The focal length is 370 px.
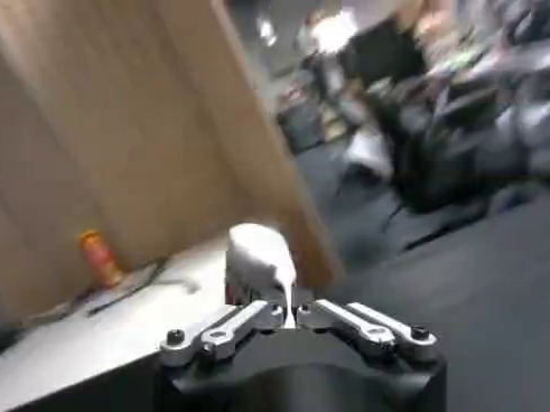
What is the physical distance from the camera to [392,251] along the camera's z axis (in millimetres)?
2353

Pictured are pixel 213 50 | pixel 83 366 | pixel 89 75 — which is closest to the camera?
pixel 83 366

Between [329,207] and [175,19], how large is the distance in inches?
103.09

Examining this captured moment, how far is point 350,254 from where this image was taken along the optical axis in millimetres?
2558

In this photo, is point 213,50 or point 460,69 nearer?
point 213,50

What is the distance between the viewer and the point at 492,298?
490 mm

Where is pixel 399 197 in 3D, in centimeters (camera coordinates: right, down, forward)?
(64.9, -4.4, 194.8)

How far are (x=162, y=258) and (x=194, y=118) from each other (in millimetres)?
542

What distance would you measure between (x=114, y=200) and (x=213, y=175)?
0.40m

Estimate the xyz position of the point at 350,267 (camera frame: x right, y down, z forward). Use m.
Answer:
(0.486, 0.397, 2.417)

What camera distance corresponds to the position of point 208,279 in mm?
998

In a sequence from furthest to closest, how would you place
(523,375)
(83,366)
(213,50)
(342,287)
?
(213,50) > (83,366) > (342,287) > (523,375)

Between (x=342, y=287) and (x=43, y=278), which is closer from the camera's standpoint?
(x=342, y=287)

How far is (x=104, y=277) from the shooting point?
130.9cm

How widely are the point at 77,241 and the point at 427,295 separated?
1386 millimetres

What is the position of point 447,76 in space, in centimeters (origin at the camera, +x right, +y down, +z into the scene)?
(99.3, -74.5, 214.0)

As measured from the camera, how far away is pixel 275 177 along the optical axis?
3.845 ft

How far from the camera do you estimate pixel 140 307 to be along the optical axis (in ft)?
3.39

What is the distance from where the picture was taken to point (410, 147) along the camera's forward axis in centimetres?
169.5

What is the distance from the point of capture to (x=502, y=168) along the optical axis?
1.62 meters

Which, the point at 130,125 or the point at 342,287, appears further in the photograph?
the point at 130,125

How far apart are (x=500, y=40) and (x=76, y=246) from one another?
2.42 m

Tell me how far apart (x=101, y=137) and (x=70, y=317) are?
0.65 meters
